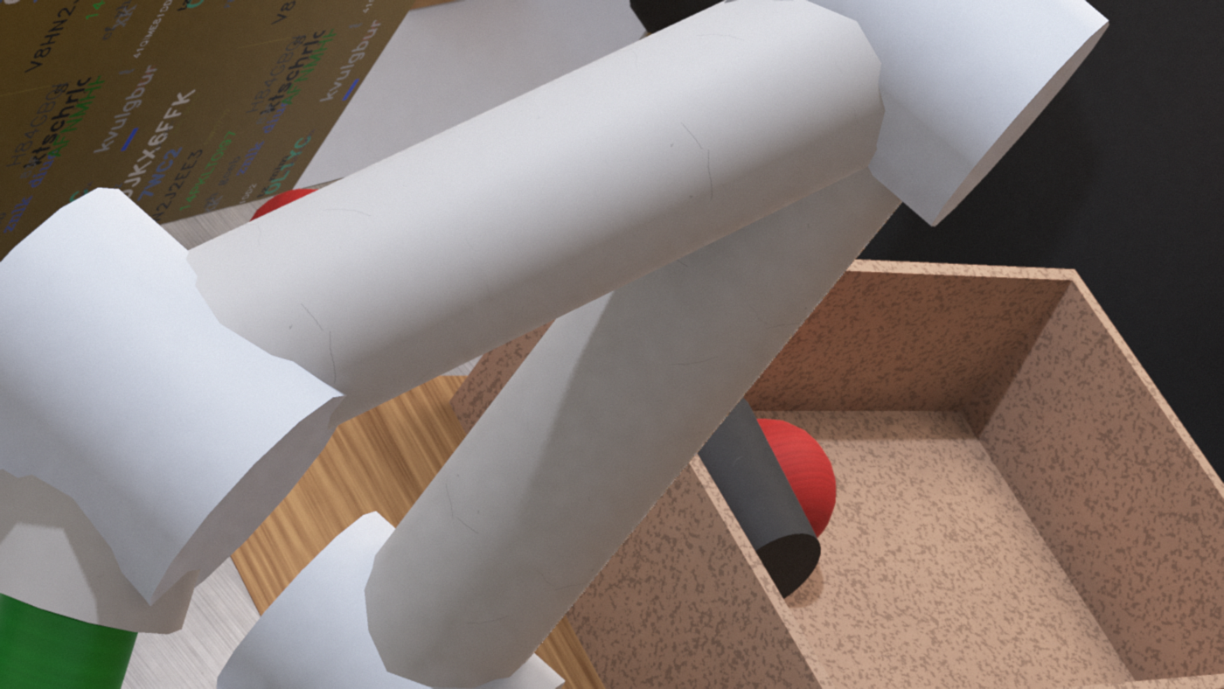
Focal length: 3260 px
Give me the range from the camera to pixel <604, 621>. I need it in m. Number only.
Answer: 1.62
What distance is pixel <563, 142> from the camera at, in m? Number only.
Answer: 1.11
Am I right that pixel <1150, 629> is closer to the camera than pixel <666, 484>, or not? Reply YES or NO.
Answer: NO
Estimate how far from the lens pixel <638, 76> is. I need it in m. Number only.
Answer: 1.12
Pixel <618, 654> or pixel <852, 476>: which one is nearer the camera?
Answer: pixel <618, 654>
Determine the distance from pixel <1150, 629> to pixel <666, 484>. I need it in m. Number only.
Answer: 0.68
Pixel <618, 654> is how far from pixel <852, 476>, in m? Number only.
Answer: 0.29
